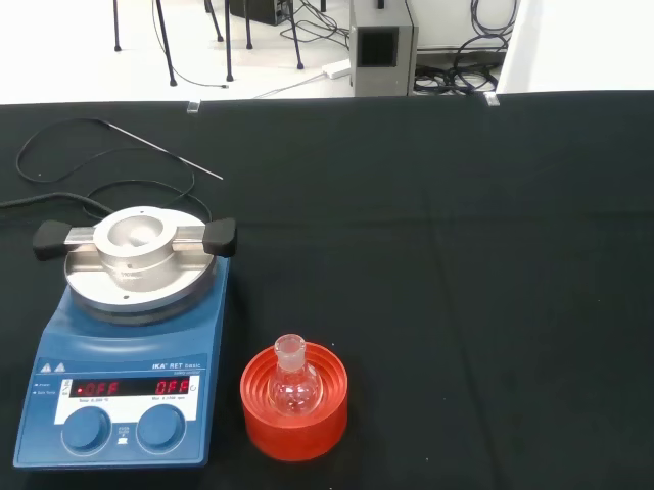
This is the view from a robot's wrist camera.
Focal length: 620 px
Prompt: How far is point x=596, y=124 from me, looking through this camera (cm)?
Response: 100.9

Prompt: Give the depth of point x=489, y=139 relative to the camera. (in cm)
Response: 96.7

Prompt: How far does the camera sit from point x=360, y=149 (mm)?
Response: 941

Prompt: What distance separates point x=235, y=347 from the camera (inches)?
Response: 25.3

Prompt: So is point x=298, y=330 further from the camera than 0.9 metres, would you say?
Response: No.

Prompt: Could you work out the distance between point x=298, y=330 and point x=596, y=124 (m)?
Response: 0.643

